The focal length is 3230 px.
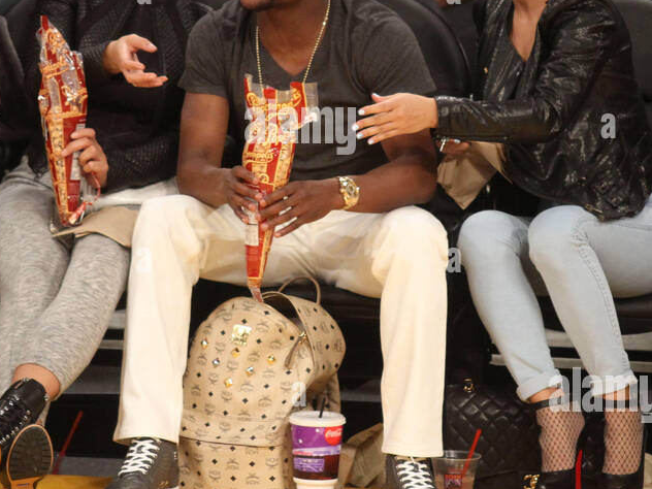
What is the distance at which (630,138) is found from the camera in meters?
7.51

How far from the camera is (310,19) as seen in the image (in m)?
7.66

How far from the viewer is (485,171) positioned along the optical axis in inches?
307

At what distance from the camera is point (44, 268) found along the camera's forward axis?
7.35 m

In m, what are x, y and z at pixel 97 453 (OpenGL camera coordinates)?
(-0.59, -0.54, -8.31)

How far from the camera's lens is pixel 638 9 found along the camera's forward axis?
8.18m

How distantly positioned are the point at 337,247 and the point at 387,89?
41 cm

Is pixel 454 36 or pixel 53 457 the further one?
pixel 454 36

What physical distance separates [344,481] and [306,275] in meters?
0.48

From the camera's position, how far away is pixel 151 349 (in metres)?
7.00

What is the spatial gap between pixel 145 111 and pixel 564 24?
112cm

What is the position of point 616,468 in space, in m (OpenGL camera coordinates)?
(0.62, -0.48, -6.96)

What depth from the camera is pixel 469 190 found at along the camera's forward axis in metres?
7.83

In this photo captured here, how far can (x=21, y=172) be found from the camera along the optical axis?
804 centimetres

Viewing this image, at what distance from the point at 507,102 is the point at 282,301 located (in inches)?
26.8

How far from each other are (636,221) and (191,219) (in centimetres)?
100

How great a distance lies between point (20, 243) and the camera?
742 centimetres

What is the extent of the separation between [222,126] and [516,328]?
36.8 inches

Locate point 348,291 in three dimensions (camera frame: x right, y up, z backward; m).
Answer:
(0.05, -0.11, -7.40)
